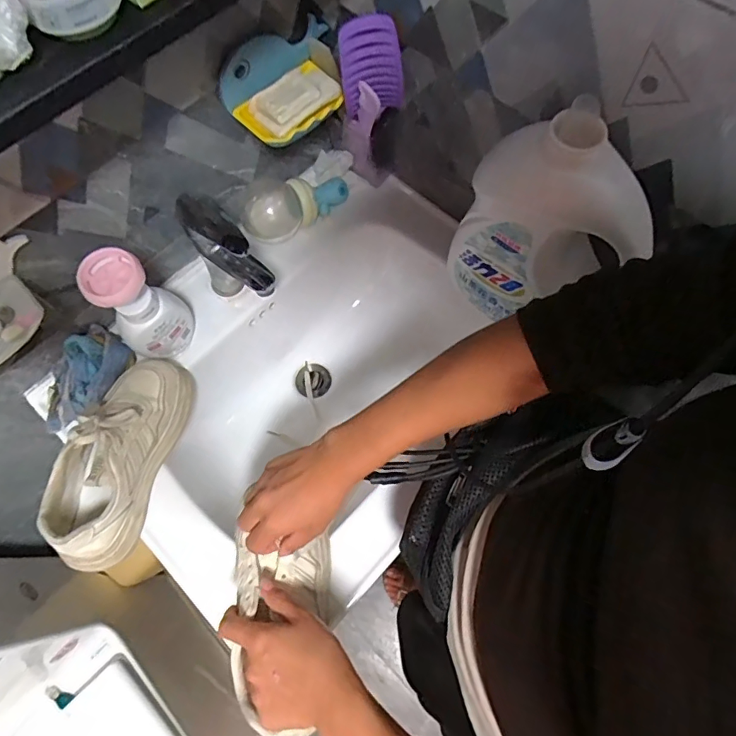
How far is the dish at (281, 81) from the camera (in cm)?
55.7
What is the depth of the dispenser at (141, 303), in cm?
57.0
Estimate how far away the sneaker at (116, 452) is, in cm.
54.4
